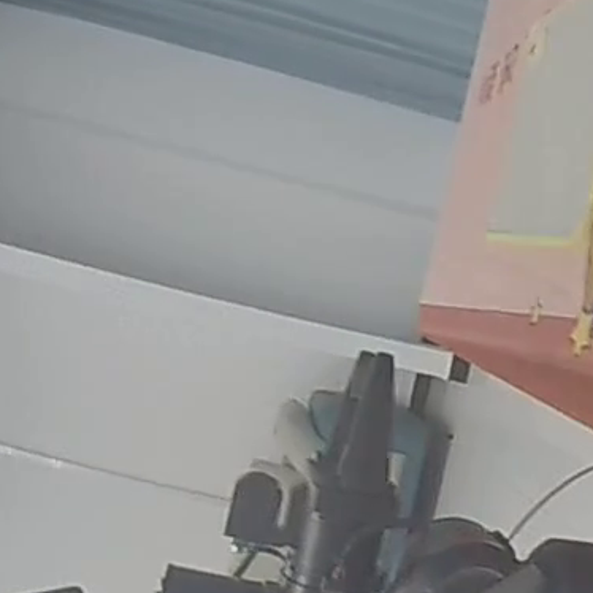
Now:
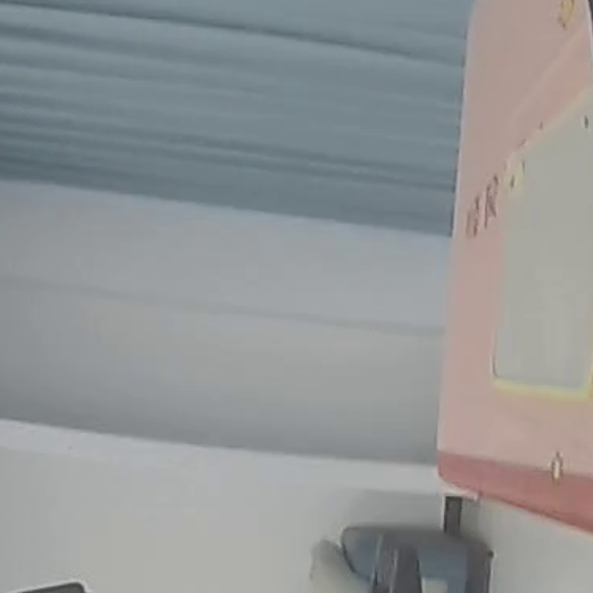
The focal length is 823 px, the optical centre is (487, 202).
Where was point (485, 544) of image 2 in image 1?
[446, 426]
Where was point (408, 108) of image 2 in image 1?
out of view
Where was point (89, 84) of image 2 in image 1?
out of view
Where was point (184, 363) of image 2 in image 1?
[178, 210]
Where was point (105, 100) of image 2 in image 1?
out of view
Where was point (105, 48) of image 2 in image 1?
out of view
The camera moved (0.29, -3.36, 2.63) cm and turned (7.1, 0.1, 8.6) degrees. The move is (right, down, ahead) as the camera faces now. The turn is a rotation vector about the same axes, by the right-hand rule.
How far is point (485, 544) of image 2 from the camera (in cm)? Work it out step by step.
In image 1: (446, 426)
Lens distortion: too large to triangulate
Depth: about 356.4 cm
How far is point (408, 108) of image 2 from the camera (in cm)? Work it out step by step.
In image 1: out of view, so can't triangulate
Depth: about 260.2 cm
